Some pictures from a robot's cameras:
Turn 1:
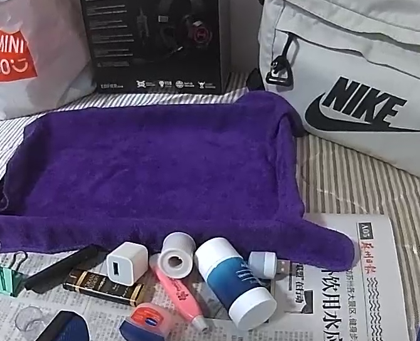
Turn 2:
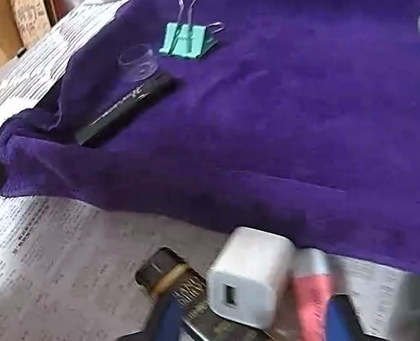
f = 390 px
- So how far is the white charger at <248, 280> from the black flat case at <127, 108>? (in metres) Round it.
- Roughly 0.16 metres.
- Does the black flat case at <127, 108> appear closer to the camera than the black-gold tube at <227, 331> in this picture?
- No.
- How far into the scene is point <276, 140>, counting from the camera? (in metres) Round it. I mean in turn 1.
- Roughly 0.45 metres.
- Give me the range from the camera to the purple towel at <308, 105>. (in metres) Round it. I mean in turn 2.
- Roughly 0.22 metres.
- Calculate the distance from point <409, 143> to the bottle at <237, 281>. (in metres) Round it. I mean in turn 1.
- Roughly 0.25 metres.
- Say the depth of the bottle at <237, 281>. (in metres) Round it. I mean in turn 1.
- Roughly 0.28 metres.
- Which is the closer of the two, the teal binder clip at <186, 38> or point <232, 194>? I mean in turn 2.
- Point <232, 194>.
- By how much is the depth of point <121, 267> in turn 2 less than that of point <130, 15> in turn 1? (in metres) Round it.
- 0.33 metres.
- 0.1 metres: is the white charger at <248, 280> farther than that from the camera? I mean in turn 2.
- Yes.
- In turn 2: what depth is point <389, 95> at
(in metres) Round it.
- Roughly 0.21 metres.
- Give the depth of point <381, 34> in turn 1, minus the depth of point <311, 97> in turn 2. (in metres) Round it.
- 0.16 metres.
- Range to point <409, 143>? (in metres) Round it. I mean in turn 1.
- Roughly 0.39 metres.
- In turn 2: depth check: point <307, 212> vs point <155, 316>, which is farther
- Point <307, 212>.
